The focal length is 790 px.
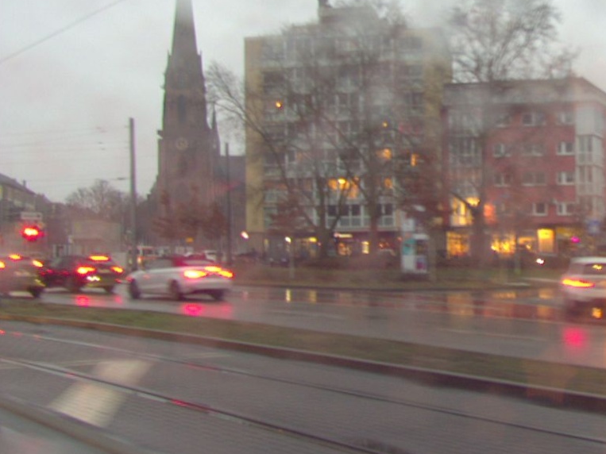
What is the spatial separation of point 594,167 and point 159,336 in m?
66.7

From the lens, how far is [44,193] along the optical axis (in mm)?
53533

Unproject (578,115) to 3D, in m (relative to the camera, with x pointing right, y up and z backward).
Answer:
(26.52, 10.45, -73.43)

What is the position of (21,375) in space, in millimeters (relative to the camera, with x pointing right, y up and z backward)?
(-3358, -1765, -10226)

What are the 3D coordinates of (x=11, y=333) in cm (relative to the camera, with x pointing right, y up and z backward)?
(-554, -203, -1633)

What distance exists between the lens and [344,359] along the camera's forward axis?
1011cm

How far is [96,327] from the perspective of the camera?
1567 cm

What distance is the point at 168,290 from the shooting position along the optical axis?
26118mm

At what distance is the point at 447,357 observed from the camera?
10142 mm

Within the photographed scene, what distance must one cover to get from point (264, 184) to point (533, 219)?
2842 cm

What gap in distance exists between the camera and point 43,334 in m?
15.9

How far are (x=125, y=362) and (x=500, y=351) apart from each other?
5.40 m

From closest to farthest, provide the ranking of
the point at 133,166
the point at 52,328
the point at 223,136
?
the point at 52,328 → the point at 133,166 → the point at 223,136

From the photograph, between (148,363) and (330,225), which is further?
(330,225)

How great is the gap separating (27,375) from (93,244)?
64200 mm

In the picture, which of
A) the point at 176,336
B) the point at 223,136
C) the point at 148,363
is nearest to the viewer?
the point at 148,363

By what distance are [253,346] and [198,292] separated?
44.7ft

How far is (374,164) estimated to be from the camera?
5906 centimetres

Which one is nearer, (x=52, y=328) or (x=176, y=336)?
(x=176, y=336)

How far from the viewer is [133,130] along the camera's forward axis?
55.6 metres

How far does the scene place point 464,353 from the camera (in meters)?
10.5

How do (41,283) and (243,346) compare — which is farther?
(41,283)

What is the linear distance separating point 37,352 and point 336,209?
66.4 meters
